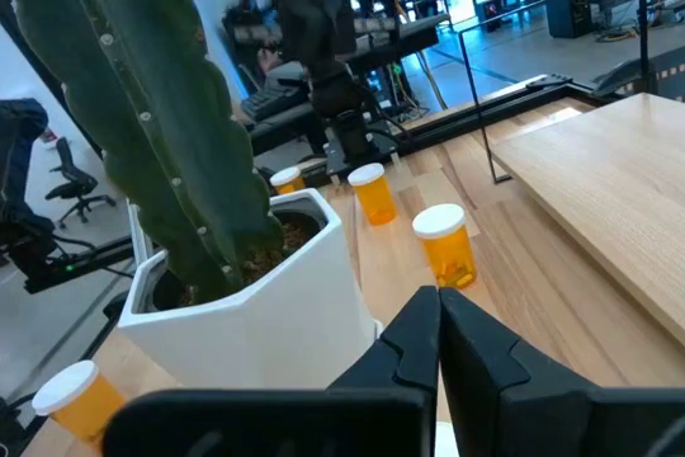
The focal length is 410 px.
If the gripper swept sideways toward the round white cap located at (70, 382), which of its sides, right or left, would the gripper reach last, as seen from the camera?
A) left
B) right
A)
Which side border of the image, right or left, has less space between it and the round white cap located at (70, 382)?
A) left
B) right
A)
